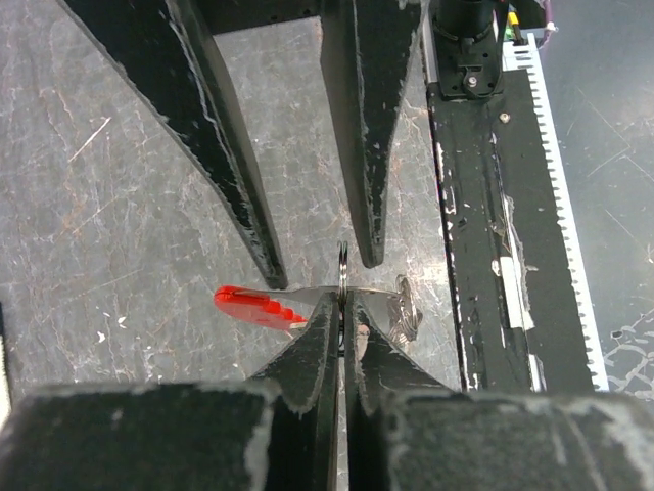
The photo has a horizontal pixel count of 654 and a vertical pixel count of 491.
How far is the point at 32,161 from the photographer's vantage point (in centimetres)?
51.9

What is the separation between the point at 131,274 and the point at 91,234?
0.068 m

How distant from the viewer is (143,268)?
0.466 m

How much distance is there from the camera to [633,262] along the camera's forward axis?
0.412 m

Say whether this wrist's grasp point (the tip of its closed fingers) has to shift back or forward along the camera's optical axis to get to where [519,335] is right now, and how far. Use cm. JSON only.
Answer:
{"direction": "forward", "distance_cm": 25.8}

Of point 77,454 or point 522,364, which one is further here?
point 522,364

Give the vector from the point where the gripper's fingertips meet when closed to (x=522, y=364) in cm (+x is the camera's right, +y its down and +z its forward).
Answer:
(17.6, 9.1, 24.9)

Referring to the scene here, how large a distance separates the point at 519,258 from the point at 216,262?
0.305m

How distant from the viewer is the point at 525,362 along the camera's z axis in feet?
1.308

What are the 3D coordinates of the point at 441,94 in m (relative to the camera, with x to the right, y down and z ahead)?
(0.128, -0.168, 0.485)

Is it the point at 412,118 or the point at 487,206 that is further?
the point at 412,118

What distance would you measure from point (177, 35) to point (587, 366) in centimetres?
43.3

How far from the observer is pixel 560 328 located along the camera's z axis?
402 mm

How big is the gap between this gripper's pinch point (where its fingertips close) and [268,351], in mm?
298

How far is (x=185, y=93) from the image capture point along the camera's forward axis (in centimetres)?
8.8

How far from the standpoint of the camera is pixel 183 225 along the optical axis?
0.476 m

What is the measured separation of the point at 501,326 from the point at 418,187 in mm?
162

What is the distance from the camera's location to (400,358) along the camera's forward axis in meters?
0.090

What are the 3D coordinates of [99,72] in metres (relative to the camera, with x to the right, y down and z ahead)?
(-0.276, -0.211, 0.548)

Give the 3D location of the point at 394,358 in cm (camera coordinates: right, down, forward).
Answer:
(1.4, 2.3, 9.0)

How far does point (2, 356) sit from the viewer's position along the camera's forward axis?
1.456ft

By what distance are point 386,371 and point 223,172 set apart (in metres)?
0.057

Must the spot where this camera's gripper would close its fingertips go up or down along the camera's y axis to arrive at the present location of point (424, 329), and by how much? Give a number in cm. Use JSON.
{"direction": "down", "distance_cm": 6.2}

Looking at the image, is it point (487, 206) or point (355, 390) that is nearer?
point (355, 390)

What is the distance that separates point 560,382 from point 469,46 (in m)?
0.365

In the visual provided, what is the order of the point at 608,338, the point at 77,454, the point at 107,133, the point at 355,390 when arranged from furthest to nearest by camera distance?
1. the point at 107,133
2. the point at 608,338
3. the point at 355,390
4. the point at 77,454

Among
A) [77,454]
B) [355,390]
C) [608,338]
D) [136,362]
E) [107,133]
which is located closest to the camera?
[77,454]
